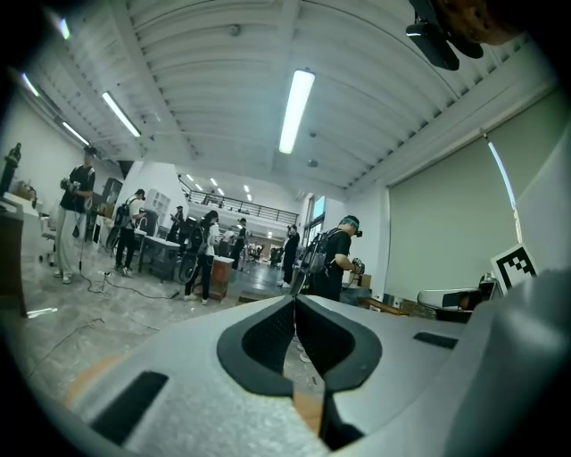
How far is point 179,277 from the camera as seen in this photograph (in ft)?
5.25

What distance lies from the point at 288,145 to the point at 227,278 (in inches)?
96.52

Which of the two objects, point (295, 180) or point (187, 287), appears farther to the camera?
point (295, 180)

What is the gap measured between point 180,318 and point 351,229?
2.29 metres

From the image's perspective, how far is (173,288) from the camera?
1847 millimetres

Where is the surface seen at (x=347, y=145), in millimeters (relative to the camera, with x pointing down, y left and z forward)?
(-1313, -897, 1839)

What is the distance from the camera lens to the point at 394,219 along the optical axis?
6.193 feet

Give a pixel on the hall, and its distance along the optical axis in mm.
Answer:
(201, 253), 1815 mm

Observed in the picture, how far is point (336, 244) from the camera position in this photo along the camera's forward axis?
1.28 metres

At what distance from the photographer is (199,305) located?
1.66m

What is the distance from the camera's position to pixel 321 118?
4.879 ft

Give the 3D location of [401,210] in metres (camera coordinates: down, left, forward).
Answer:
(-0.289, -1.752, 1.785)

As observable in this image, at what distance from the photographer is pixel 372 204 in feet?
7.22

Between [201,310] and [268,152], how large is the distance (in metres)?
2.77

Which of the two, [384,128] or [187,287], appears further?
[187,287]

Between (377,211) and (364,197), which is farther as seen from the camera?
(364,197)

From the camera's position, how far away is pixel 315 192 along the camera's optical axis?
303.1 centimetres

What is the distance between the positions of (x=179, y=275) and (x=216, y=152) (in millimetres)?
2487
